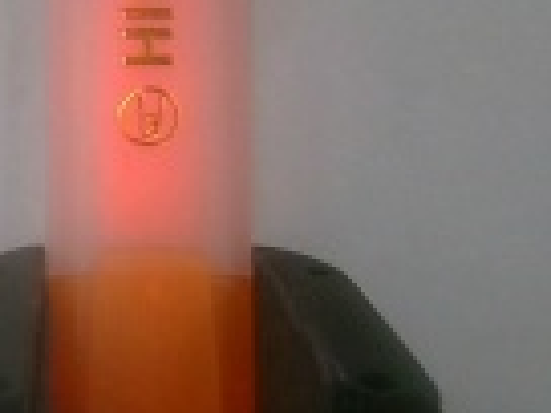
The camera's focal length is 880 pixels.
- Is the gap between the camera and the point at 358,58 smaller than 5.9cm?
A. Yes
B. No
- B
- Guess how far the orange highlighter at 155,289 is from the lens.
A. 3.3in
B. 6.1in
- A
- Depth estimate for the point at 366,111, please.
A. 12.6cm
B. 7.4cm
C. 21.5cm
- A
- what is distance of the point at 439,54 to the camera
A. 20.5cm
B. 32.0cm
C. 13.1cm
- C
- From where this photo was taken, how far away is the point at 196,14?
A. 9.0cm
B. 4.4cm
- A
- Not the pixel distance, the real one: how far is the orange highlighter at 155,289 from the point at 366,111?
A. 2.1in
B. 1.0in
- A
